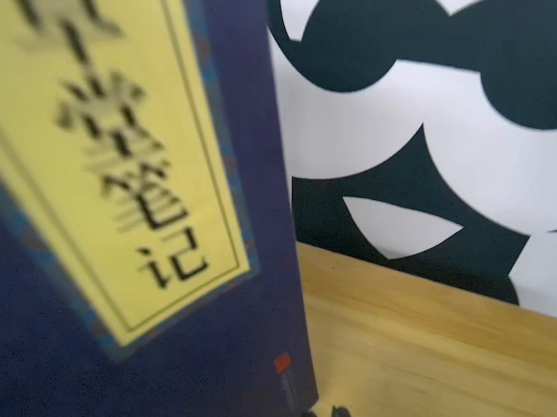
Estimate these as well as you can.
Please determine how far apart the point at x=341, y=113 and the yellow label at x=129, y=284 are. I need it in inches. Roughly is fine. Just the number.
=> 10
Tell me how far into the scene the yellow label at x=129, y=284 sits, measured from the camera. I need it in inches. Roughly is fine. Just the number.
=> 3
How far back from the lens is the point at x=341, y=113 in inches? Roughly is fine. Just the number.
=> 11
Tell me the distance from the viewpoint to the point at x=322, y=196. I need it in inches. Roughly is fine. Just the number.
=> 13
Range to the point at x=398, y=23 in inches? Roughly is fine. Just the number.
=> 9
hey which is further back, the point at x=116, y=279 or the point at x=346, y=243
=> point at x=346, y=243
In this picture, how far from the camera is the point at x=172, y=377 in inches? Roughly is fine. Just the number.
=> 3
